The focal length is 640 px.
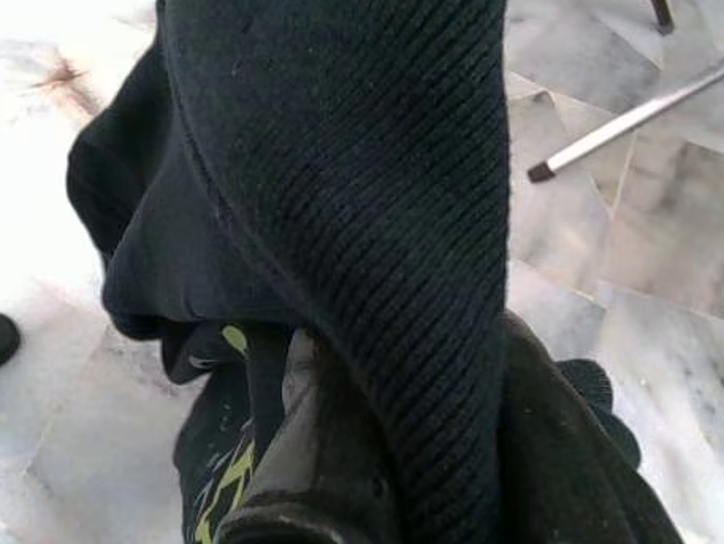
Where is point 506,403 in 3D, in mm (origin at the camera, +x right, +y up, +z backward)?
(14, -13, -63)

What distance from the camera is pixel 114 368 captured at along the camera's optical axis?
2.431 feet

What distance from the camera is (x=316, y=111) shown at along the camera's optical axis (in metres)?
0.07

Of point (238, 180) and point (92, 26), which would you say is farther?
point (92, 26)

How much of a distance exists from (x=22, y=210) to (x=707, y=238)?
1.01 metres

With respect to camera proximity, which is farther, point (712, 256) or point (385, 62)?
point (712, 256)

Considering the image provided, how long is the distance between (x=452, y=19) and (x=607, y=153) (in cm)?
107.8

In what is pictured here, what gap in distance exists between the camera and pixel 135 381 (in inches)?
29.19

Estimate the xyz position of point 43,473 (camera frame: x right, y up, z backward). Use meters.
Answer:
(-0.350, -0.221, -0.678)

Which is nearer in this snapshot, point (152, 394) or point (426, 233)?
point (426, 233)

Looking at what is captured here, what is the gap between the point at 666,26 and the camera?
3.831ft

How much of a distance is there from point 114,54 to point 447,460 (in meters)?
0.98

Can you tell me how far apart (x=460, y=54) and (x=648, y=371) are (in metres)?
0.97

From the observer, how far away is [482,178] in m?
0.06

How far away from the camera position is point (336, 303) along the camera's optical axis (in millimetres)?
61

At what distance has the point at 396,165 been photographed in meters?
0.06

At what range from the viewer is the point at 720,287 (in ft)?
3.32

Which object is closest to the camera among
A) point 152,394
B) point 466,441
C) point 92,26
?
point 466,441

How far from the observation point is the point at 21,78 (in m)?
0.86

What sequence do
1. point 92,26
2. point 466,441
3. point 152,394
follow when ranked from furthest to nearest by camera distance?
point 92,26
point 152,394
point 466,441

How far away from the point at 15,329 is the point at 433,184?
781 millimetres

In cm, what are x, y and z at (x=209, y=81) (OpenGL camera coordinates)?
(-1.8, 2.2, -7.5)
